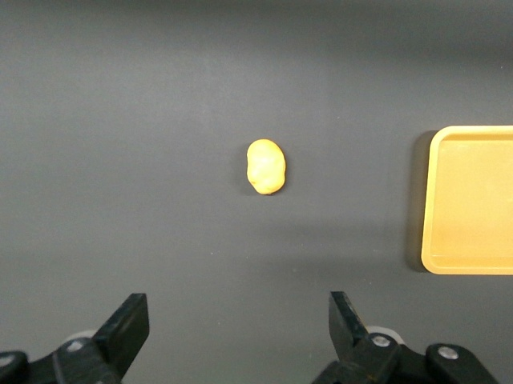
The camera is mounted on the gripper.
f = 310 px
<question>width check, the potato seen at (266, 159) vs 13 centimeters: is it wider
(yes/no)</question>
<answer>No</answer>
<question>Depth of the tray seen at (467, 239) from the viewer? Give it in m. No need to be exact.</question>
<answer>0.57 meters</answer>
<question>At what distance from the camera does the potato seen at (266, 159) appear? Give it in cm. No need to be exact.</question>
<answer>51 centimeters</answer>
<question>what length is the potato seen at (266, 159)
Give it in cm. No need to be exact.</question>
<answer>9 centimeters</answer>
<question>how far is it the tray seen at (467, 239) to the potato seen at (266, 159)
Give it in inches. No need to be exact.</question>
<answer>16 inches</answer>
